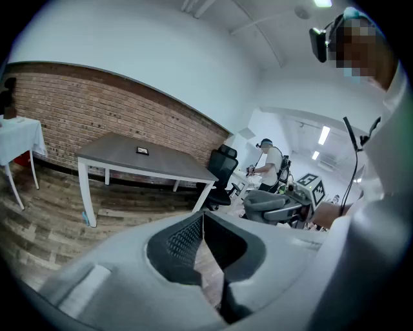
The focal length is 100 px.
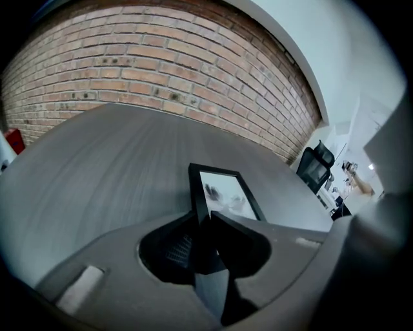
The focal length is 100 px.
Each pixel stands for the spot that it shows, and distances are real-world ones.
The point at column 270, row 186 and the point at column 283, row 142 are 0.8 meters apart.
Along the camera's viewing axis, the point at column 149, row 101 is 0.4 meters out.
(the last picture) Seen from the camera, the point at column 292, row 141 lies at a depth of 0.8 meters.
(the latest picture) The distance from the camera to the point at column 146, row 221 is 0.1 meters.
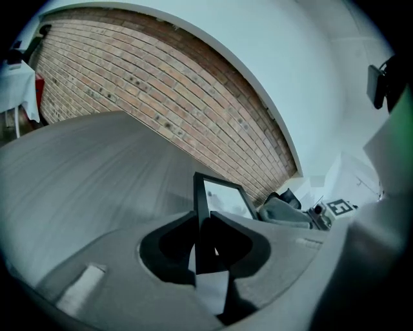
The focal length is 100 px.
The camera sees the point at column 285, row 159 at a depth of 1.0 meters.
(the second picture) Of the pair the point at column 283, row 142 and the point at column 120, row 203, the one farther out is the point at column 283, row 142.
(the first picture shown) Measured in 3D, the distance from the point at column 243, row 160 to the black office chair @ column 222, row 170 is 0.9 meters.
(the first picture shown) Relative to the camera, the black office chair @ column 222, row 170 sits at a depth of 1.7 meters.
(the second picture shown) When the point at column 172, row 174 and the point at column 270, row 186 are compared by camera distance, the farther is the point at column 270, row 186.
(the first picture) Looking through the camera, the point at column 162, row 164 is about 0.8 meters away.
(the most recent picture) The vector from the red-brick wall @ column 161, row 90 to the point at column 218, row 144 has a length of 0.6 meters.
